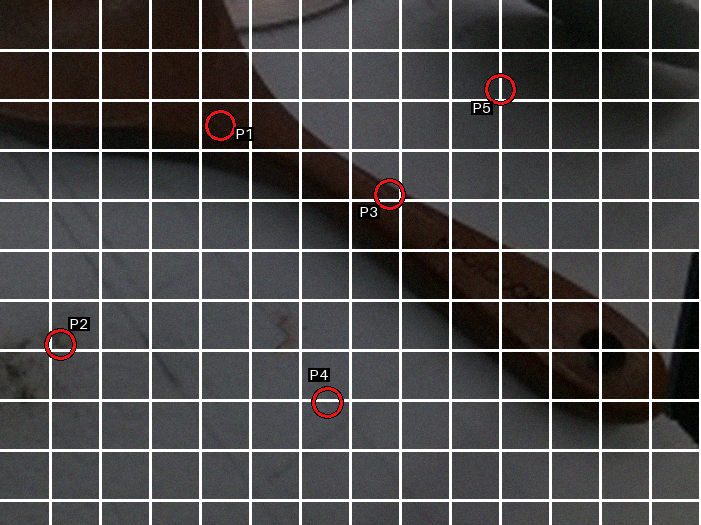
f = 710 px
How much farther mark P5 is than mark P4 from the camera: 0.059 m.
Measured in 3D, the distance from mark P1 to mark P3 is 0.042 m.
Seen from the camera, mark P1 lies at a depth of 0.162 m.
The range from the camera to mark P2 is 0.143 m.
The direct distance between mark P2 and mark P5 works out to 0.141 m.
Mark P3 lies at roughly 0.160 m from the camera.
